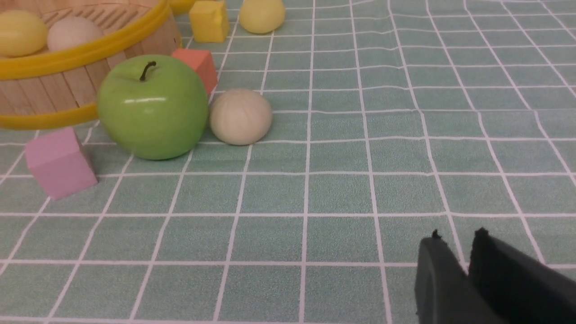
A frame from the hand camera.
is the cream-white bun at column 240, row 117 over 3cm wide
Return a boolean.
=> True
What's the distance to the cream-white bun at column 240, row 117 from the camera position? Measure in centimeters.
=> 33.0cm.
